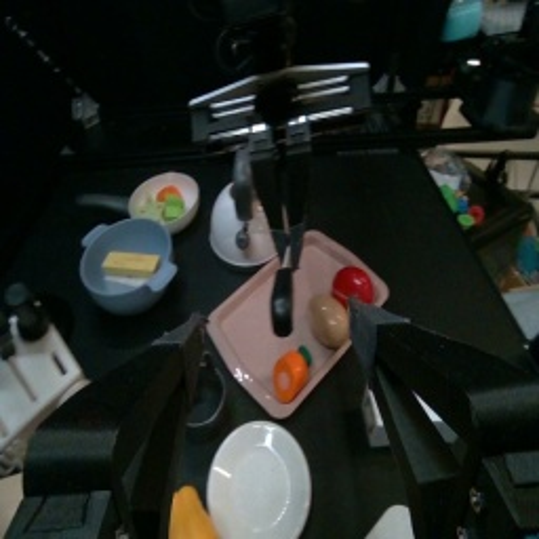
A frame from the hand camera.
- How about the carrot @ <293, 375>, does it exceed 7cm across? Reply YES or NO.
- NO.
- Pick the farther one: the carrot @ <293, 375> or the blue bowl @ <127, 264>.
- The blue bowl.
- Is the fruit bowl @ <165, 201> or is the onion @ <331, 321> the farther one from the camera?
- The fruit bowl.
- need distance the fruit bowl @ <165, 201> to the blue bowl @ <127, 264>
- ~11.9cm.
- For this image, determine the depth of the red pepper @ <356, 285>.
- ~40.2cm.
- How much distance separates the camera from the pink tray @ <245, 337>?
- ~40.9cm.
